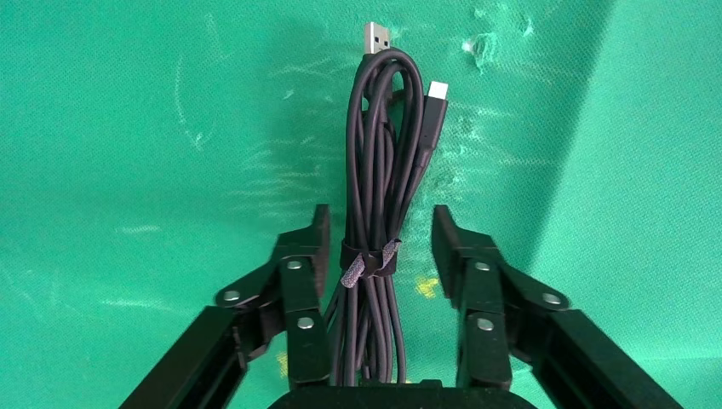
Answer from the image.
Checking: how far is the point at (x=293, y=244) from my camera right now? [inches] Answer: 5.3 in
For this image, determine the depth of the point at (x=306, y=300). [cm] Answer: 10.3 cm
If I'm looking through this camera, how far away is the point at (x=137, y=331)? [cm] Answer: 20.6 cm
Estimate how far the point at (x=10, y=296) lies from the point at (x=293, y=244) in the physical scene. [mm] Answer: 185 mm
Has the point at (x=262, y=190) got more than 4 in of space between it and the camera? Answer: yep
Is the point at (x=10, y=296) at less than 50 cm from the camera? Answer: yep
